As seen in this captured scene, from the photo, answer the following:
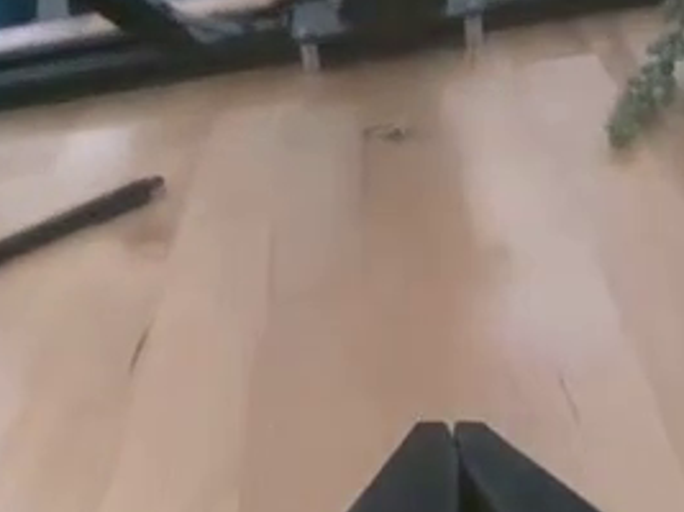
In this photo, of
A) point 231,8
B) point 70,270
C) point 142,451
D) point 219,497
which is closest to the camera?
point 219,497

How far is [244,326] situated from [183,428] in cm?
5.8

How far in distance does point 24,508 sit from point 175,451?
0.054 meters

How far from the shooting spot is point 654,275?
32.6cm

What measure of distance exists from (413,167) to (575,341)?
156 mm

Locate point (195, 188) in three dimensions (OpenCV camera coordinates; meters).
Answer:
(-0.077, -0.035, 0.455)

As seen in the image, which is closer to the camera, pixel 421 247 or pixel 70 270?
pixel 421 247

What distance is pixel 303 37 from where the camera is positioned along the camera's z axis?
555 mm

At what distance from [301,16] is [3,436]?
0.355 metres

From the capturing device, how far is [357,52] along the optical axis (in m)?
0.565

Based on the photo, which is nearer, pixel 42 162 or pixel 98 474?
pixel 98 474

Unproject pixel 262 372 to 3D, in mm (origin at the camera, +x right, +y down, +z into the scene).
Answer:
(-30, 45, 320)

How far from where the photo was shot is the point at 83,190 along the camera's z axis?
0.475m

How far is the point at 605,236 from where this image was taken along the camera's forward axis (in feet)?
1.158

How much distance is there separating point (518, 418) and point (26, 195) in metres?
0.324

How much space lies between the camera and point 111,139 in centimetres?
52.6

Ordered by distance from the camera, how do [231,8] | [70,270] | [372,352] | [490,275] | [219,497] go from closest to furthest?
1. [219,497]
2. [372,352]
3. [490,275]
4. [70,270]
5. [231,8]

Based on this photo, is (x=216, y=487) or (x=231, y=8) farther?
(x=231, y=8)

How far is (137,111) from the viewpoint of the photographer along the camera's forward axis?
0.554 metres

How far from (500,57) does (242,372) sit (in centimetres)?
30.0

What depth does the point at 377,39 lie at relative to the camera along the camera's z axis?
563 mm

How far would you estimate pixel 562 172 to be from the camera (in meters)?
0.403

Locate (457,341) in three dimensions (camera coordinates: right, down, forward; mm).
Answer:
(44, 33, 315)
